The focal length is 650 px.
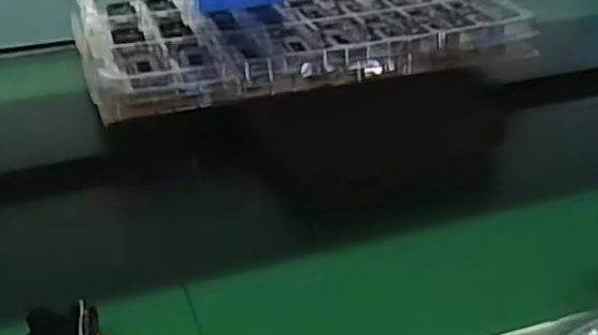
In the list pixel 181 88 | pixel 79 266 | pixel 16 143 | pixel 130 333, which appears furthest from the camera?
pixel 16 143

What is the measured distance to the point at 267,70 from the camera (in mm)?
679

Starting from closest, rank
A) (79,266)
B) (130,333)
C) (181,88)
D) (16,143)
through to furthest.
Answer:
(130,333)
(181,88)
(79,266)
(16,143)

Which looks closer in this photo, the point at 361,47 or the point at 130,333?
the point at 130,333

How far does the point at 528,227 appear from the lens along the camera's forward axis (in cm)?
67.8

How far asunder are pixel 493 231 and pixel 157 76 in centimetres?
38.4

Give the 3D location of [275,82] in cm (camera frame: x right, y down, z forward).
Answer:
(-2.5, -8.8, 67.8)

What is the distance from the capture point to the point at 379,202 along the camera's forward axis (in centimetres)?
76.8

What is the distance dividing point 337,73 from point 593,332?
14.22 inches

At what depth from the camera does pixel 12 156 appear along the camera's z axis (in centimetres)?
113.1

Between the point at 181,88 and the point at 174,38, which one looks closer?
the point at 181,88

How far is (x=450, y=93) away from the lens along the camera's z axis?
30.39 inches

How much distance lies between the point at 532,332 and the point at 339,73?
347 mm

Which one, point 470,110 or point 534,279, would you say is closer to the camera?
point 534,279

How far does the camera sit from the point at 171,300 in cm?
48.3

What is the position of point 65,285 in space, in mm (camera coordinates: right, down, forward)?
(-271, 136, 733)

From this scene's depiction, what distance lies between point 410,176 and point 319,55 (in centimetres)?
17.9

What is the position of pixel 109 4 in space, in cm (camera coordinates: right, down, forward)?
(-24.5, -21.1, 83.1)

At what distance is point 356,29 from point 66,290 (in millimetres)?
457

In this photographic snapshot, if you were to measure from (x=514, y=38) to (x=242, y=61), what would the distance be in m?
0.326

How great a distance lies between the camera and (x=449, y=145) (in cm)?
75.6

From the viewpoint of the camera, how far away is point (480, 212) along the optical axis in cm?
71.3

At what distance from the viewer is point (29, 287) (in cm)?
71.3
